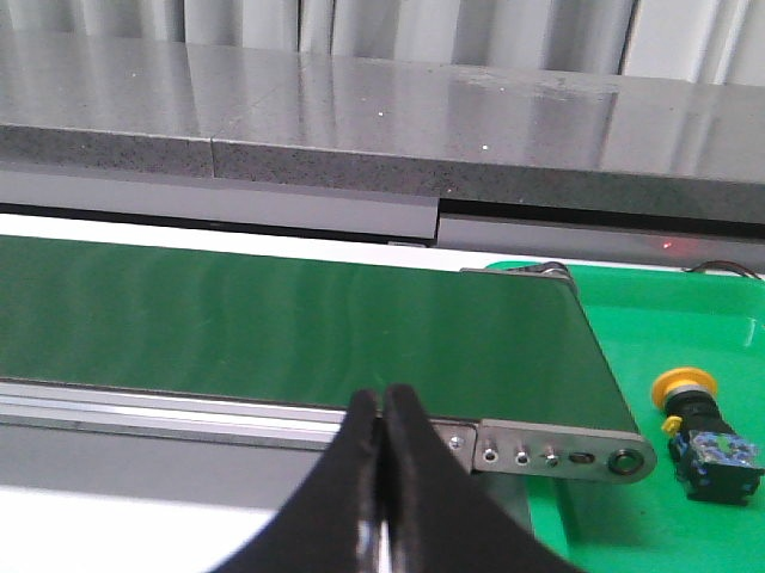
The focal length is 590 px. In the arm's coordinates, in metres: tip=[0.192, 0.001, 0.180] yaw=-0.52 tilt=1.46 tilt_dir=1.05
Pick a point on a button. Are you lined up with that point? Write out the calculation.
Button: at (707, 433)
Spot straight below the gripper: below the image
Offset right in the image ≈ 0.178 m
Offset up in the image ≈ 0.165 m
Image right, in the arm's axes = (cos(yaw), sin(yaw)) = (cos(-0.52), sin(-0.52)) = (0.868, -0.497)
Image up, in the arm's axes = (-sin(yaw), cos(yaw)) = (0.497, 0.868)
Move = offset right × image right + offset up × image up = 0.178 × (0.868, -0.497) + 0.165 × (0.497, 0.868) = (0.237, 0.055) m
Goal = tip + move = (0.192, 0.001) + (0.237, 0.055) = (0.429, 0.056) m
Distance to move = √(0.237² + 0.055²) = 0.243 m
Lined up (within 0.02 m)? 0.243 ≥ 0.02, so no
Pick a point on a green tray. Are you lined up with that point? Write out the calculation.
Green tray: at (669, 309)
Spot straight below the gripper: below the image
Offset right in the image ≈ 0.240 m
Offset up in the image ≈ 0.342 m
Image right, in the arm's axes = (cos(yaw), sin(yaw)) = (cos(-0.52), sin(-0.52)) = (0.868, -0.497)
Image up, in the arm's axes = (-sin(yaw), cos(yaw)) = (0.497, 0.868)
Move = offset right × image right + offset up × image up = 0.240 × (0.868, -0.497) + 0.342 × (0.497, 0.868) = (0.378, 0.178) m
Goal = tip + move = (0.192, 0.001) + (0.378, 0.178) = (0.570, 0.179) m
Distance to move = √(0.378² + 0.178²) = 0.418 m
Lined up (within 0.02 m)? 0.418 ≥ 0.02, so no
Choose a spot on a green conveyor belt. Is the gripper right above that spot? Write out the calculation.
Green conveyor belt: at (298, 322)
Spot straight below the gripper: below the image
Offset right in the image ≈ -0.051 m
Offset up in the image ≈ 0.197 m
Image right, in the arm's axes = (cos(yaw), sin(yaw)) = (cos(-0.52), sin(-0.52)) = (0.868, -0.497)
Image up, in the arm's axes = (-sin(yaw), cos(yaw)) = (0.497, 0.868)
Move = offset right × image right + offset up × image up = -0.051 × (0.868, -0.497) + 0.197 × (0.497, 0.868) = (0.054, 0.196) m
Goal = tip + move = (0.192, 0.001) + (0.054, 0.196) = (0.246, 0.197) m
Distance to move = √(0.054² + 0.196²) = 0.203 m
Lined up (within 0.02 m)? 0.203 ≥ 0.02, so no
